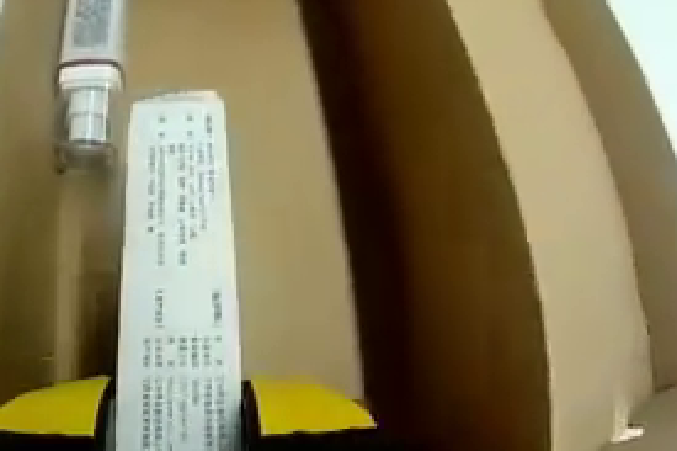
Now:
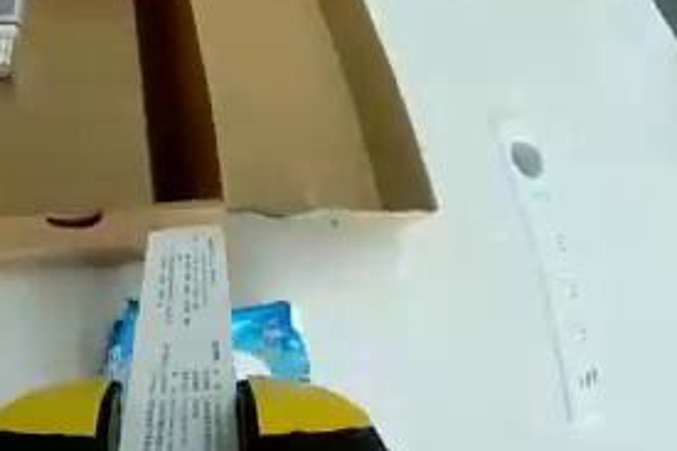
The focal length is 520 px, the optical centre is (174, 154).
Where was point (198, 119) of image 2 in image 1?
[490, 289]
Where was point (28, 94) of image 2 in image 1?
hidden
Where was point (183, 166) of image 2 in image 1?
[432, 347]
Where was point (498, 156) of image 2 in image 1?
out of view
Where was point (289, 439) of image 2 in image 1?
on the gripper
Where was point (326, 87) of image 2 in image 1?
[594, 173]
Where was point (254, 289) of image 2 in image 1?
out of view
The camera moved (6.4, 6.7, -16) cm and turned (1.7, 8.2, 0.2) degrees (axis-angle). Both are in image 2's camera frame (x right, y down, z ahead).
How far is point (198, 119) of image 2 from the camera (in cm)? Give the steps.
Match in image 1: (490, 289)
Lens distortion: too large to triangulate
Depth by eye: about 30.7 cm
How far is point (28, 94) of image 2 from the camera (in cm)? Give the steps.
Match in image 1: hidden, so can't triangulate
Depth by eye: about 37.8 cm
